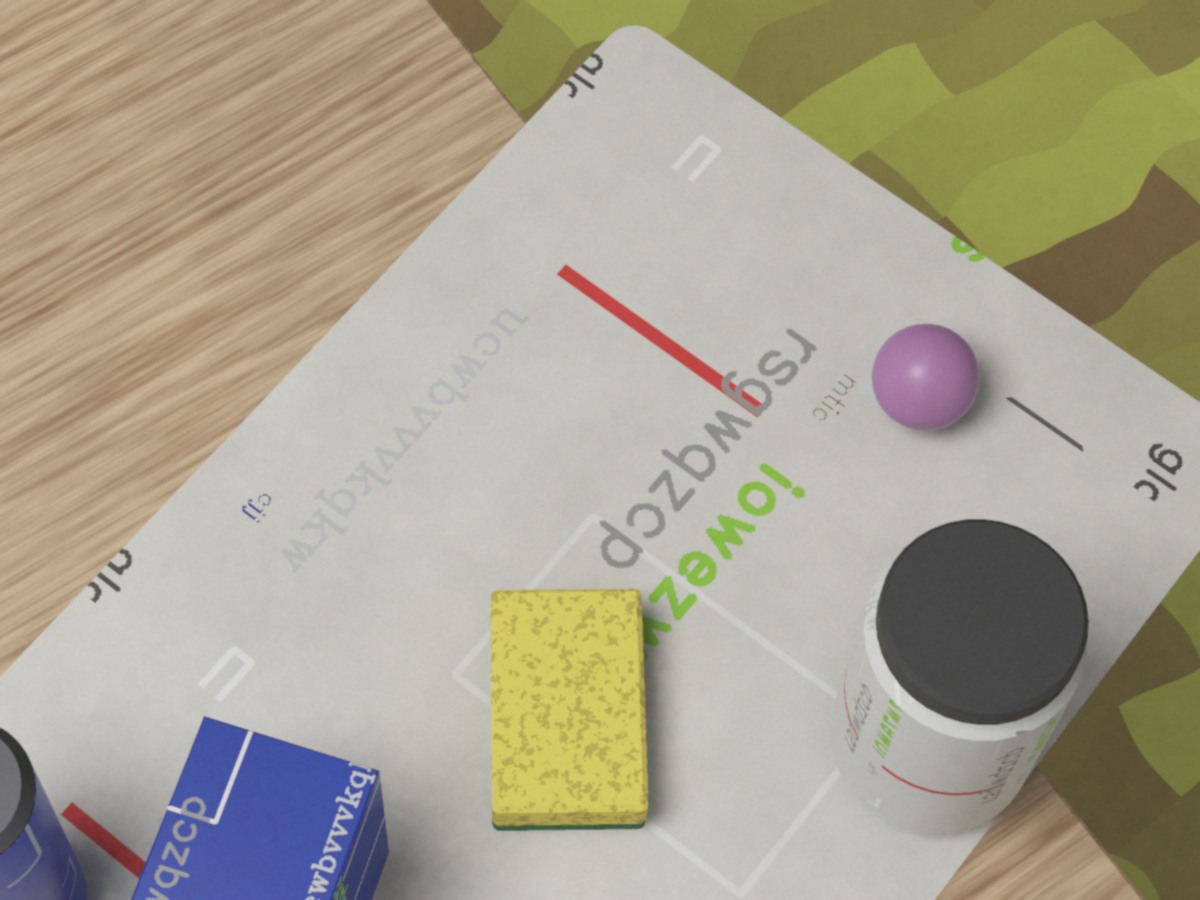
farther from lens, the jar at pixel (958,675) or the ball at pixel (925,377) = the ball
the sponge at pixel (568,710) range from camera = 102.8 cm
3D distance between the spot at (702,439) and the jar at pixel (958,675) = 21.3 cm
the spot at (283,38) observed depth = 118.0 cm
